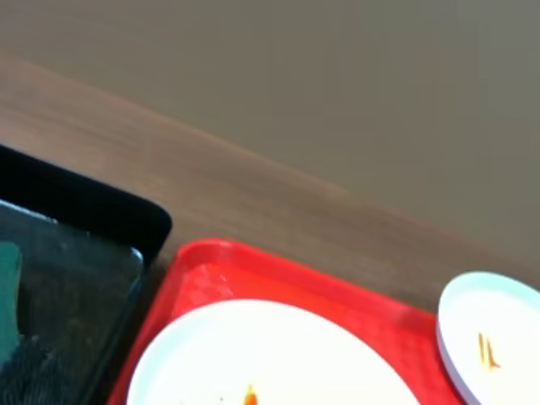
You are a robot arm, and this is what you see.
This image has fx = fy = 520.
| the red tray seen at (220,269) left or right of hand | Left |
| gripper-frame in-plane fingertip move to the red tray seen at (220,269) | 8.1 cm left, 16.6 cm down |
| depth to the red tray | 41.1 cm |
